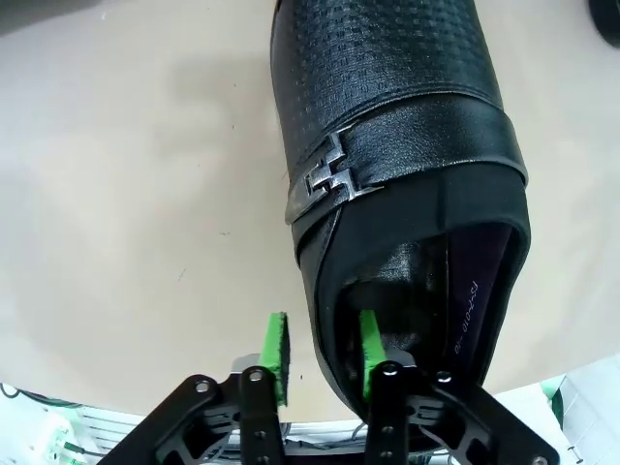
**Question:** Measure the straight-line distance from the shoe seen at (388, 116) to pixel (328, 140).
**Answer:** 19mm.

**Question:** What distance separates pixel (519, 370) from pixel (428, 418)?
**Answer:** 222mm.

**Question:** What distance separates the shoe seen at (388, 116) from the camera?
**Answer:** 95mm.

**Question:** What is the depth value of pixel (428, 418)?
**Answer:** 97mm.

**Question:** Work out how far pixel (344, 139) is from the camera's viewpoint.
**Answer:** 100mm.

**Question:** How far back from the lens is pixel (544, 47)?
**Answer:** 155mm.

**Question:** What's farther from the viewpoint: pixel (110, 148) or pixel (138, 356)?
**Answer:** Pixel (138, 356).

